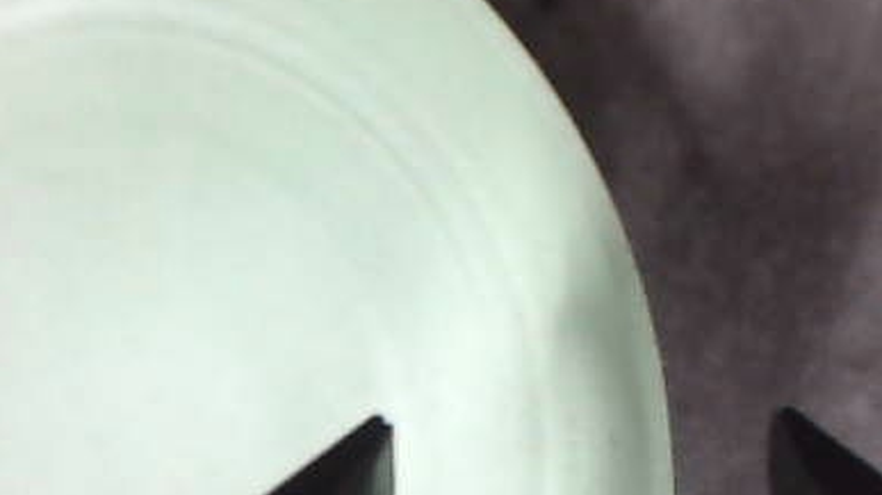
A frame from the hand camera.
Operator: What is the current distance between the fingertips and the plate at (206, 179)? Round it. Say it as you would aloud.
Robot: Nine centimetres.
